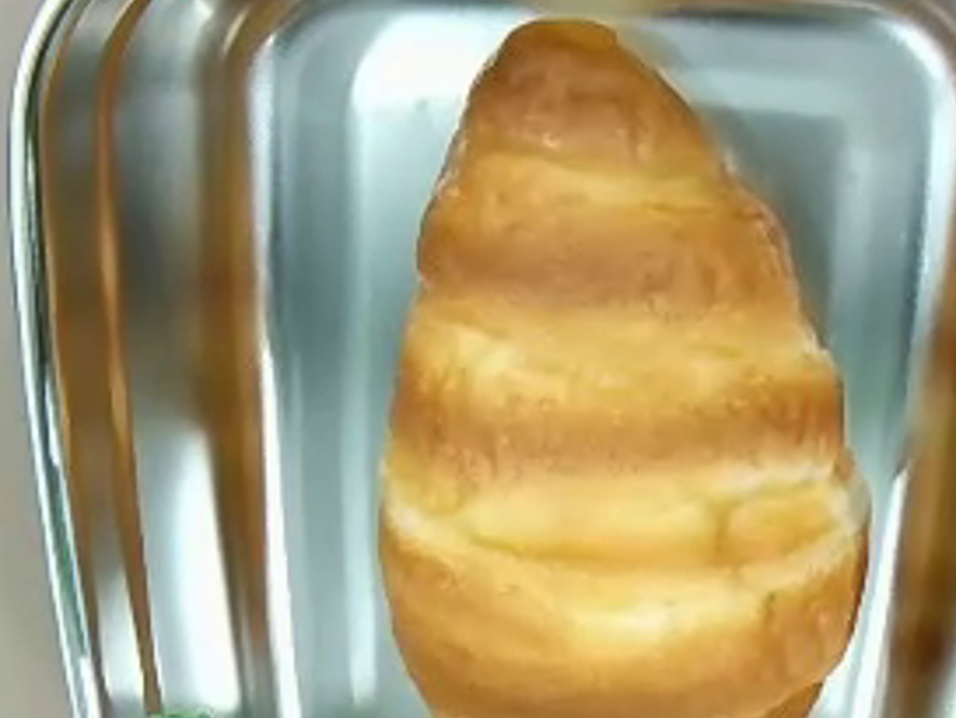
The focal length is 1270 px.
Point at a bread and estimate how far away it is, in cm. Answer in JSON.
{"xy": [625, 506], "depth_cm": 15.2}
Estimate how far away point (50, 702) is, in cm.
22.8
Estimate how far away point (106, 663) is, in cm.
16.0
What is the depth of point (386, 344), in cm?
19.4
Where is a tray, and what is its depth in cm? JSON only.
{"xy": [250, 68], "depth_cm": 17.5}
